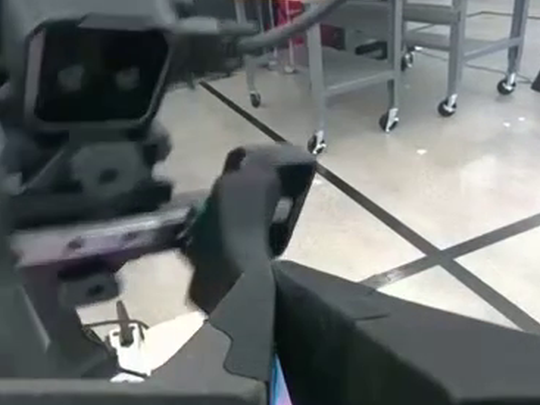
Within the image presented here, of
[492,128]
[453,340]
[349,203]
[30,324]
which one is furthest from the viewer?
[492,128]

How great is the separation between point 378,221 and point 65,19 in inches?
93.55

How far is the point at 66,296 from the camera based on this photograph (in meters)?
0.172

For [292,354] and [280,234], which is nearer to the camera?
[292,354]

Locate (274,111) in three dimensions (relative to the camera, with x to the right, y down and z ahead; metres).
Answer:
(0.026, -0.738, 3.860)

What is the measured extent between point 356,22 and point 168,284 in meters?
2.432

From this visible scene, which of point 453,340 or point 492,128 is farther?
point 492,128

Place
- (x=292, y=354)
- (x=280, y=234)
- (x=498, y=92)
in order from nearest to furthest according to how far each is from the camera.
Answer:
1. (x=292, y=354)
2. (x=280, y=234)
3. (x=498, y=92)

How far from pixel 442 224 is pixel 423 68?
242.2 cm

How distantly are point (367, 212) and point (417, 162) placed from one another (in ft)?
2.052

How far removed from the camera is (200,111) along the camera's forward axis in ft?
13.400

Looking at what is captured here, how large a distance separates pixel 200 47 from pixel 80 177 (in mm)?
62

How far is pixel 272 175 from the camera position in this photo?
182 mm

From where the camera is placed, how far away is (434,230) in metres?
2.317

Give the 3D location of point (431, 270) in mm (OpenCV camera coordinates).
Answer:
(672, 284, 2069)

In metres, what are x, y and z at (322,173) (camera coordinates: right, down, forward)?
(0.313, -0.179, 2.939)

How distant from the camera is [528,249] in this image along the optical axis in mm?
2121

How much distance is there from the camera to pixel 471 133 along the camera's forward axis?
10.339 feet

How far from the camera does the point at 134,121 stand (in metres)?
0.169

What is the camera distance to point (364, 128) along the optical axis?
11.250 feet

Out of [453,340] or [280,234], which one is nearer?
[453,340]

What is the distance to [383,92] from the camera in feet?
13.092

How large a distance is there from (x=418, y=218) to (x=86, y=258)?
2.384 metres
